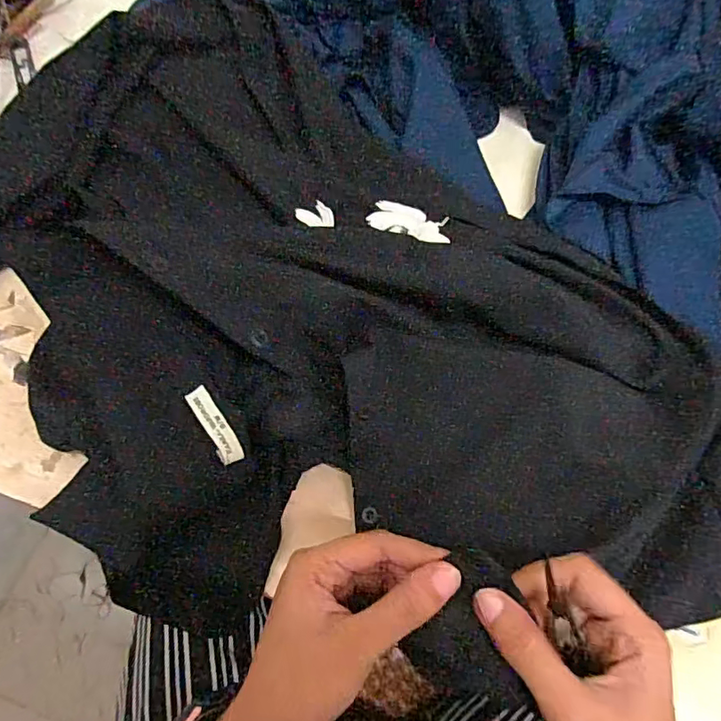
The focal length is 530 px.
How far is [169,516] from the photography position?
1.171 feet

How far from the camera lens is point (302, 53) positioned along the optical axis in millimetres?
533

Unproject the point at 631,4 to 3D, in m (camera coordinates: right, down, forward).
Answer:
(0.235, -0.311, 0.487)

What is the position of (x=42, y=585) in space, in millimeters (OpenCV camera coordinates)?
(-621, 438, 981)

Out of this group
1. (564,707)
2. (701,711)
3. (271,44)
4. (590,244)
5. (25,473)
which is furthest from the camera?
(271,44)

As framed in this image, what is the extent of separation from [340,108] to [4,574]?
3.236 ft

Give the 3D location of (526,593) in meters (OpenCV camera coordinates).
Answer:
(0.082, 0.117, 0.264)

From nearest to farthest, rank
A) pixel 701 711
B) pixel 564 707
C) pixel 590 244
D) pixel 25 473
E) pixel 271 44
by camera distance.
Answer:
pixel 564 707
pixel 701 711
pixel 25 473
pixel 590 244
pixel 271 44

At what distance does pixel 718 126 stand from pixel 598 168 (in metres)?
0.097

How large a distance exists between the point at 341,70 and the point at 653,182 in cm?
30.6

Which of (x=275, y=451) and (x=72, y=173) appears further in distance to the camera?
(x=72, y=173)

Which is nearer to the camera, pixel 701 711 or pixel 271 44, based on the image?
pixel 701 711

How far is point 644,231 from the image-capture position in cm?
45.3

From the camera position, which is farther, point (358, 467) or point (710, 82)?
point (710, 82)

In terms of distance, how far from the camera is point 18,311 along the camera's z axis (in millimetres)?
443

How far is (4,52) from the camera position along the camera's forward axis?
577 mm

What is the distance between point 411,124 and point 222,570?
431 mm

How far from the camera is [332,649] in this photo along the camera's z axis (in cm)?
25.2

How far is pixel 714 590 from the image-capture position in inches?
13.72

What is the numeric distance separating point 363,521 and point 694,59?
494mm

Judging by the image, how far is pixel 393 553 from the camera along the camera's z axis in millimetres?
265

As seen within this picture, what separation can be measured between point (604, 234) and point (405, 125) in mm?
211

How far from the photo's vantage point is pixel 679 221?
0.446 meters
